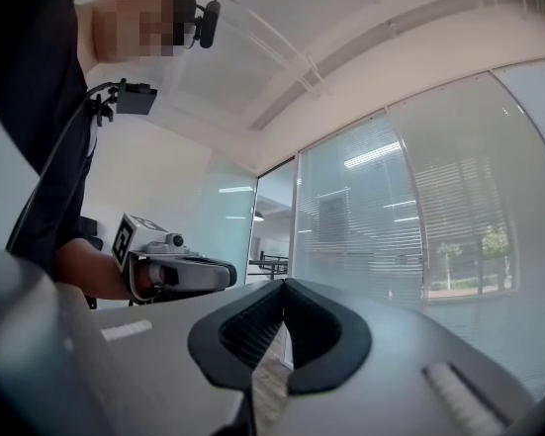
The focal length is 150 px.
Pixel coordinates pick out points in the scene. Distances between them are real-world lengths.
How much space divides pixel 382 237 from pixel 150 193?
2.119 meters

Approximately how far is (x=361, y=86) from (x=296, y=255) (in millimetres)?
1864

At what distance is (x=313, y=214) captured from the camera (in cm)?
129.1

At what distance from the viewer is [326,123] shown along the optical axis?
4.452ft

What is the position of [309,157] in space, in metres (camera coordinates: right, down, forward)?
(0.386, -0.643, 1.486)

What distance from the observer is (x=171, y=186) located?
151.6 cm

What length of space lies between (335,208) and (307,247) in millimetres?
414

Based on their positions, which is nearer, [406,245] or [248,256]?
[406,245]

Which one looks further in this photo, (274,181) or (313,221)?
(274,181)

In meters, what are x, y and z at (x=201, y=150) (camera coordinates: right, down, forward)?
(-0.938, -0.853, 1.754)

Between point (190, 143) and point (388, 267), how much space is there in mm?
2338

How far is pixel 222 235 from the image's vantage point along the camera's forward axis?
6.002 ft

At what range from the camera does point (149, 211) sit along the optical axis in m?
1.374

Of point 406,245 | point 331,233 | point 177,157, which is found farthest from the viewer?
point 177,157

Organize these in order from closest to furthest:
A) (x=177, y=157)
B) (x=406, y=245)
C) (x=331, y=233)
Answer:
1. (x=406, y=245)
2. (x=331, y=233)
3. (x=177, y=157)

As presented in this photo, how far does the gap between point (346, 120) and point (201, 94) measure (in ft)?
7.464

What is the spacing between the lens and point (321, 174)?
130.0cm

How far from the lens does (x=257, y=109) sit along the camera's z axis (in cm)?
209.7

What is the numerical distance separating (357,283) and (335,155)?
106.3cm

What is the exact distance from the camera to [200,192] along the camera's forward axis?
1708mm

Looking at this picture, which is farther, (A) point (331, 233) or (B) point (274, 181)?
(B) point (274, 181)

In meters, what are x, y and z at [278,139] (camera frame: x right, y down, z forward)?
(0.074, -1.142, 2.020)

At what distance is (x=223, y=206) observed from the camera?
1870 millimetres
